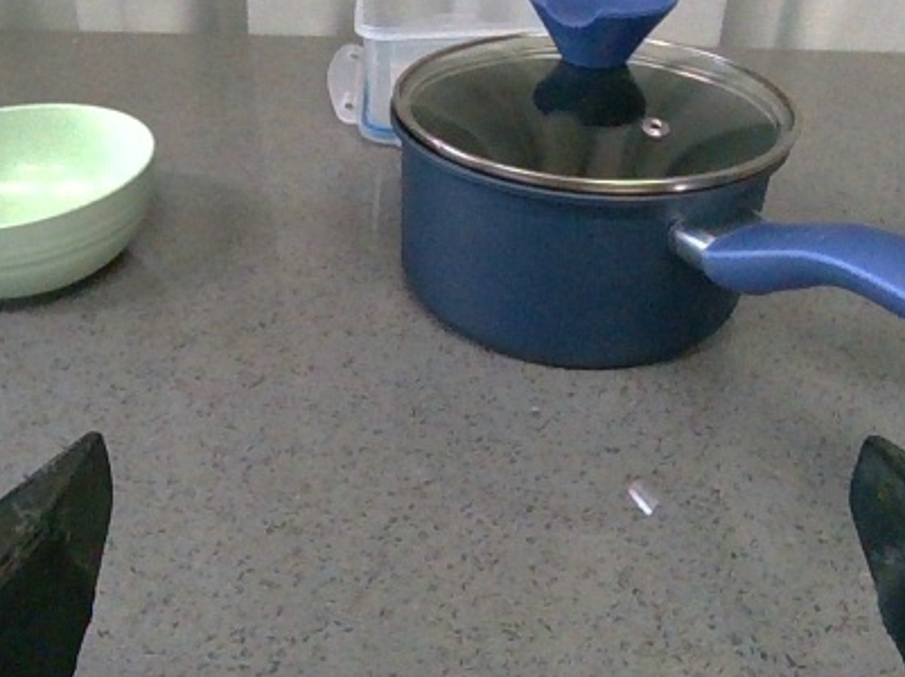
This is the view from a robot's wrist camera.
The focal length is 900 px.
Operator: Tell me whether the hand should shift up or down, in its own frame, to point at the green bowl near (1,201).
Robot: Down.
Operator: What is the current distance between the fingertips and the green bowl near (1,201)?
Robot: About 43.5 centimeters.
